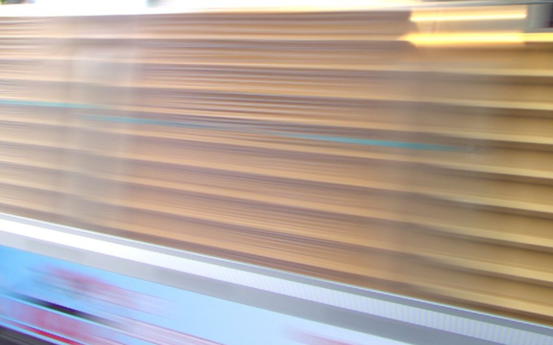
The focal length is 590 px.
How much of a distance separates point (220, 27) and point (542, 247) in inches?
42.9

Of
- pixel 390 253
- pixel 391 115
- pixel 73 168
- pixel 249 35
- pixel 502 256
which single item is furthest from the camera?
pixel 73 168

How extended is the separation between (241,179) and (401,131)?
487 mm

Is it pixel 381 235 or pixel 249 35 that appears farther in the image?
pixel 249 35

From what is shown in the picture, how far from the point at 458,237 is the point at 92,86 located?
130cm

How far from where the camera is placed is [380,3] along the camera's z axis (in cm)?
177

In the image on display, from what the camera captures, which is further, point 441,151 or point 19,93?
point 19,93

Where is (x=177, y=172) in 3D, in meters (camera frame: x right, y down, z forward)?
(-0.33, 0.00, 1.95)

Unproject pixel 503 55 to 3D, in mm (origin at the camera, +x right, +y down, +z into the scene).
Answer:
(538, -273, 1563)

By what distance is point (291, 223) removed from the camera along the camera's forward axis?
73.6 inches

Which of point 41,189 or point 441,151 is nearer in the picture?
point 441,151

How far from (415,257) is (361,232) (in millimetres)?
221

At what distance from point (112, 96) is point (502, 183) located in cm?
124

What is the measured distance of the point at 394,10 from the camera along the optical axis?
170 cm

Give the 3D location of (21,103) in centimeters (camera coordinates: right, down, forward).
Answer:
(-99, -26, 217)

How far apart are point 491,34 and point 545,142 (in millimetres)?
309

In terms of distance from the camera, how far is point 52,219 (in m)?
2.17

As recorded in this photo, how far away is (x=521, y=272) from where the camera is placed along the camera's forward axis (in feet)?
5.00

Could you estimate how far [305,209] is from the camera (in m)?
1.88

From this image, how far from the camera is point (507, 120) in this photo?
5.45ft

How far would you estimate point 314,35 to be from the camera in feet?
5.91

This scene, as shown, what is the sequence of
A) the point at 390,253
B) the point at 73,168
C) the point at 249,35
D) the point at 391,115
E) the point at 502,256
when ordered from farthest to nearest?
the point at 73,168 → the point at 249,35 → the point at 391,115 → the point at 390,253 → the point at 502,256

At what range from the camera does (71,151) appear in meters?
2.16
